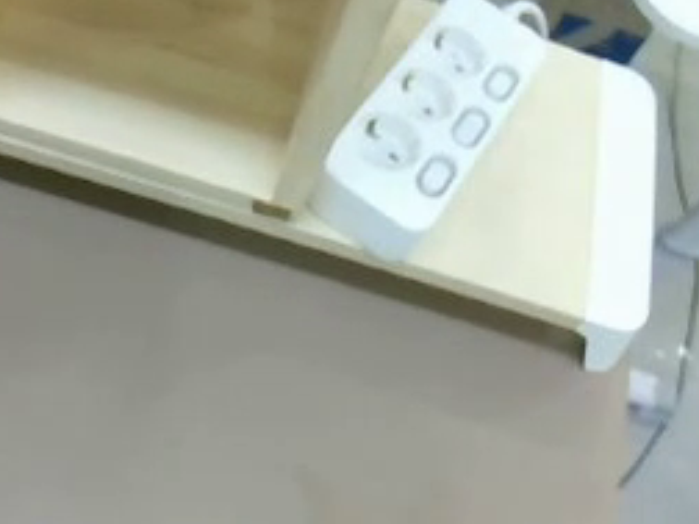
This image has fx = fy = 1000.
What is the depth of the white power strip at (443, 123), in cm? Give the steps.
Actual size ≈ 6.9 cm
Edges: (384, 83), (483, 150)
Size in the image = √((483 - 384)² + (150 - 83)²) = 120 px
Distance = focal length · actual size / size in the image = 1000 · 6.9 / 120 = 57.5 cm
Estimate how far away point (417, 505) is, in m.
0.548
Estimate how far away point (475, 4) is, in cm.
59.1
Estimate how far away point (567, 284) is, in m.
0.561
